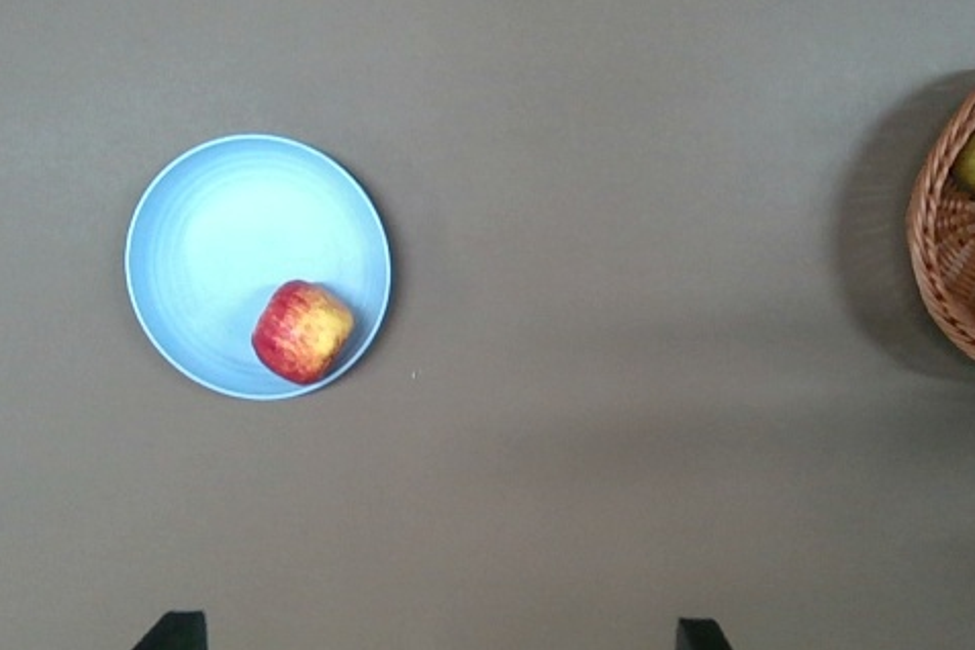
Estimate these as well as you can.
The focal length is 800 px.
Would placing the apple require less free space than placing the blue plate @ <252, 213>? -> Yes.
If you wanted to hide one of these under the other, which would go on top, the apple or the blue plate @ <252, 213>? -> The blue plate.
